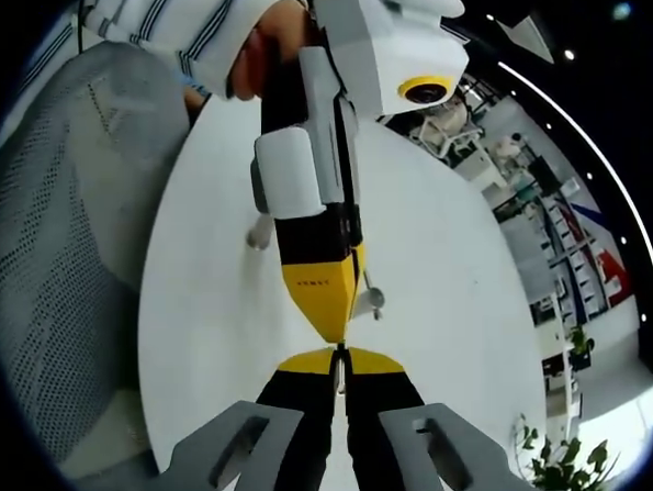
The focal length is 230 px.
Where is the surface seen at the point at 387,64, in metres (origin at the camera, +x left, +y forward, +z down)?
(-0.024, 0.071, -0.074)

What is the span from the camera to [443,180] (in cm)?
66.1

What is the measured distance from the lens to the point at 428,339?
28.9 centimetres

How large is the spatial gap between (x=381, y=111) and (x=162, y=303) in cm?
21.5

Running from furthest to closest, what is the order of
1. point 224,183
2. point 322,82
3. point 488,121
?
point 488,121 → point 224,183 → point 322,82

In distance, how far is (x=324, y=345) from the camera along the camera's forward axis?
214mm

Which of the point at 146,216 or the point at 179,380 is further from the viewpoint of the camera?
the point at 146,216

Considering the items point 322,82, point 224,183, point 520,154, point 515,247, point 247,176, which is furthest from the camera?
point 520,154

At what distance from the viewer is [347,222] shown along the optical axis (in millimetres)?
92

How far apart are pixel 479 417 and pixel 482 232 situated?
0.586m

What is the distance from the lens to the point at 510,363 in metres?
0.400

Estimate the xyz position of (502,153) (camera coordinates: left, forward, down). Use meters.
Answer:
(-3.697, 3.603, -1.980)

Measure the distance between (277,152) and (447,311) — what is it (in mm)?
377

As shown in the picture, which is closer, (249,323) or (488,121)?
(249,323)

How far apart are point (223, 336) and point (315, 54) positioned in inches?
7.83

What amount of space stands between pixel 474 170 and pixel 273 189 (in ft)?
12.016

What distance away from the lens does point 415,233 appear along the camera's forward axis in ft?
1.305

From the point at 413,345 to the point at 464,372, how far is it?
145 millimetres

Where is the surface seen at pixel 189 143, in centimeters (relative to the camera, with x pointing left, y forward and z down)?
(17.8, 24.1, -13.1)

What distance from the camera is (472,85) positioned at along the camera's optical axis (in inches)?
147.04

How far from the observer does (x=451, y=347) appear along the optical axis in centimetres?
30.7

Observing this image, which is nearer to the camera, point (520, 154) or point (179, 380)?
point (179, 380)

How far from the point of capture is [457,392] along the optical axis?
10.46 inches
